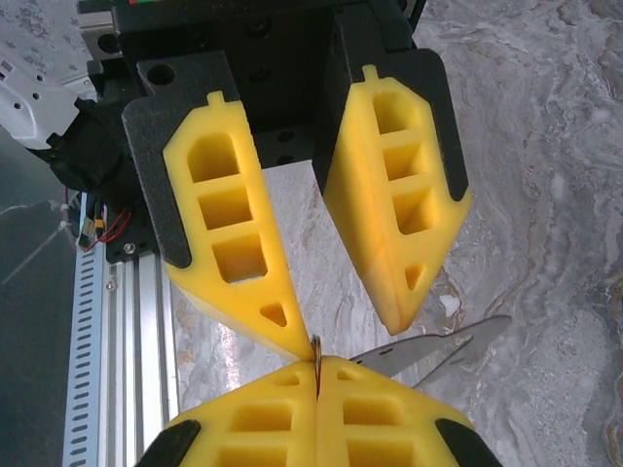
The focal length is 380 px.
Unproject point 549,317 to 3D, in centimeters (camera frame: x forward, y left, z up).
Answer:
(35.3, -22.2, -7.9)

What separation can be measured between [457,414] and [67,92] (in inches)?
17.61

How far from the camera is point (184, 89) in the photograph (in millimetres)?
86

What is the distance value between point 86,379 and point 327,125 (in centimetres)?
44.1

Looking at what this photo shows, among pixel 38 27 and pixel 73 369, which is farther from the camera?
pixel 38 27

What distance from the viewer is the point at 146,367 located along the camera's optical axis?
1.348ft

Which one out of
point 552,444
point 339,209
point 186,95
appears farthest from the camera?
point 552,444

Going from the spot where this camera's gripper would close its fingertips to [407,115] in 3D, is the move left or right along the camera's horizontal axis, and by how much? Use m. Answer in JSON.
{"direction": "right", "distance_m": 0.023}

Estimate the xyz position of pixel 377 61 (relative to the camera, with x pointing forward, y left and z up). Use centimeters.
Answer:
(9.4, -1.6, 4.3)

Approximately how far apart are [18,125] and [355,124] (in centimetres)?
39.8

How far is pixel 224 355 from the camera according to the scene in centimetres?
40.0

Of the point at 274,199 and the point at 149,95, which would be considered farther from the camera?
the point at 274,199

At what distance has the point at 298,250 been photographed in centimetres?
43.6

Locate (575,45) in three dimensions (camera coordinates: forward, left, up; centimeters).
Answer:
(48.6, -34.0, 24.4)

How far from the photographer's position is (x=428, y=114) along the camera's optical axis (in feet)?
0.311

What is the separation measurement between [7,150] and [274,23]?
28.66 inches

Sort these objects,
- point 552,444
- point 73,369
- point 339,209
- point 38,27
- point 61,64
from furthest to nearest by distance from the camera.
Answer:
1. point 61,64
2. point 38,27
3. point 73,369
4. point 552,444
5. point 339,209

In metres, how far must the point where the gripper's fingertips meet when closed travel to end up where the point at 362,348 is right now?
0.296

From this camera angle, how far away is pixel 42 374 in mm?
434

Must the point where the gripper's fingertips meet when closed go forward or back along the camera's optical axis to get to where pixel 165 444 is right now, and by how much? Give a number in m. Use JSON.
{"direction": "back", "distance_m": 0.036}

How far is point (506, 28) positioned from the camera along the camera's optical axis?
1.713 feet

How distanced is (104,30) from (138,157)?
40mm

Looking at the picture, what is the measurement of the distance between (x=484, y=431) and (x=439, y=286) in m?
0.134

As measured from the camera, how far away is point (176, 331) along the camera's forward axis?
42.3 cm

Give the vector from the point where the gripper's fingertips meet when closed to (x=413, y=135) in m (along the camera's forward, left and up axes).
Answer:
(0.000, -0.024, 0.060)

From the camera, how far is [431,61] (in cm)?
9.6

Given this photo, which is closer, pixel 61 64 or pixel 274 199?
pixel 274 199
